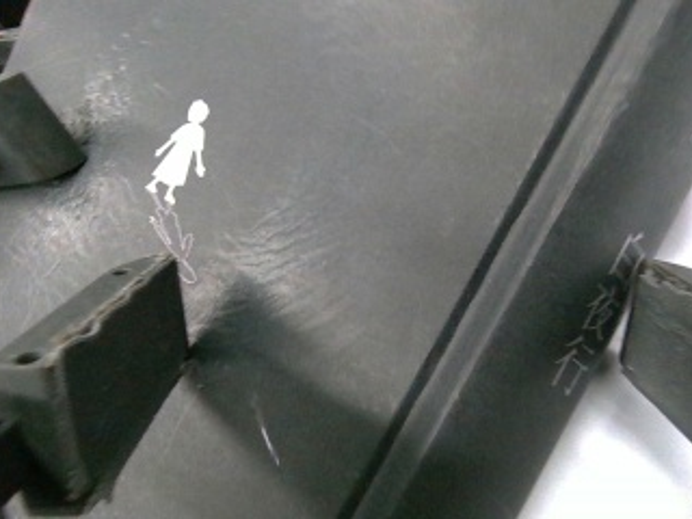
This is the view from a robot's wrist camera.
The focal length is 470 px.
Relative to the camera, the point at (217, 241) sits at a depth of 10.4 centimetres.
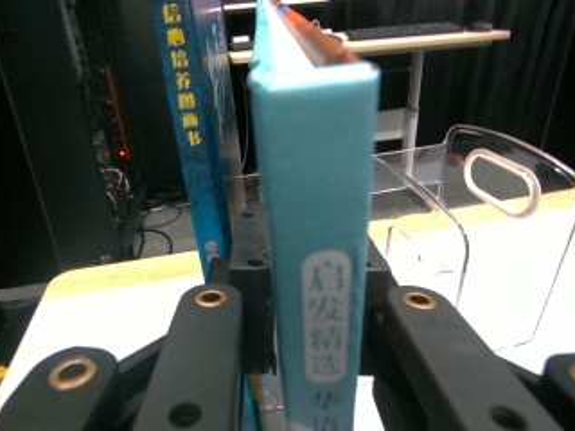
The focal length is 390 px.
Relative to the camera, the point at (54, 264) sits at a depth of 127.6 centimetres.
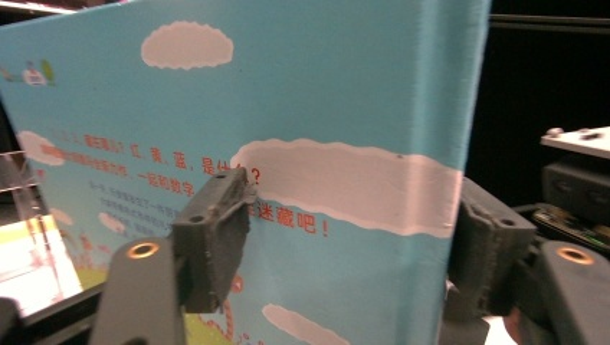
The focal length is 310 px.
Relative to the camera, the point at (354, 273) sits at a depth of 8.6 centimetres.
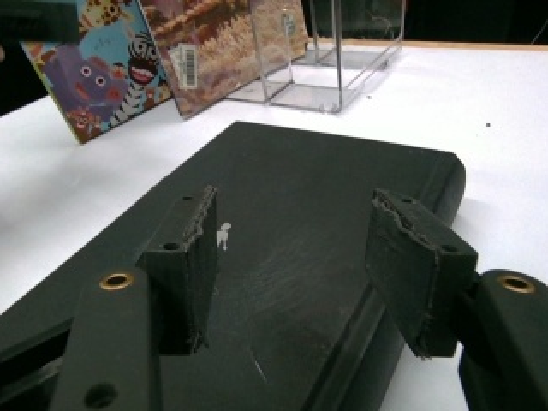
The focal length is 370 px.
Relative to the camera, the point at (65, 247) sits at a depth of 24.8 centimetres.
